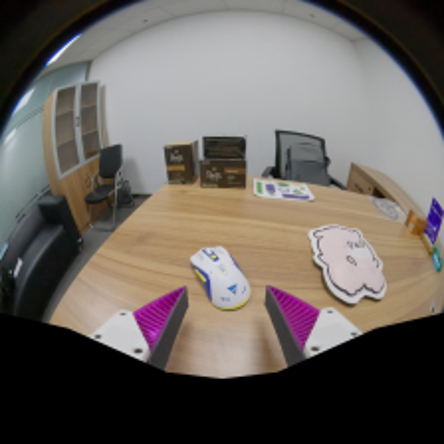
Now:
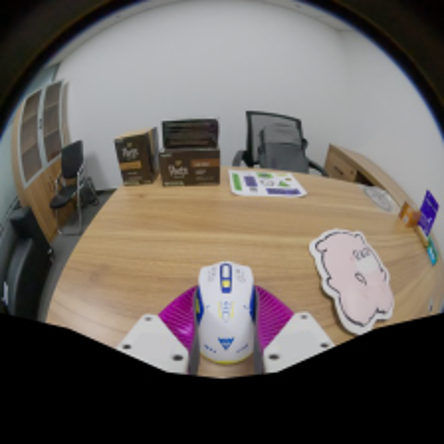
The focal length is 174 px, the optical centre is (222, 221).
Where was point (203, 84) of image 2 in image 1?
[236, 103]
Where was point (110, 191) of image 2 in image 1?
[145, 195]
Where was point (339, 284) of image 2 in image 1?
[329, 260]
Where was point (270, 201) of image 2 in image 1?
[284, 202]
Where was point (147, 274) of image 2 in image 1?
[185, 238]
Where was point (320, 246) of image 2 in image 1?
[317, 234]
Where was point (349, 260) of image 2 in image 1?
[343, 247]
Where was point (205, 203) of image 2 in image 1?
[232, 200]
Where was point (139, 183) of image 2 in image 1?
[182, 182]
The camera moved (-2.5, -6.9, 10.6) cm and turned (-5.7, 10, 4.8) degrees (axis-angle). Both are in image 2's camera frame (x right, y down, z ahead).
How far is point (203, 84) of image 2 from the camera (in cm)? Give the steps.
Match in image 1: (236, 103)
Lens distortion: too large to triangulate
Depth by eye ≈ 113.8 cm
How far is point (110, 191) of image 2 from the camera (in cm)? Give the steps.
Match in image 1: (145, 195)
Lens distortion: too large to triangulate
Depth by eye ≈ 177.8 cm
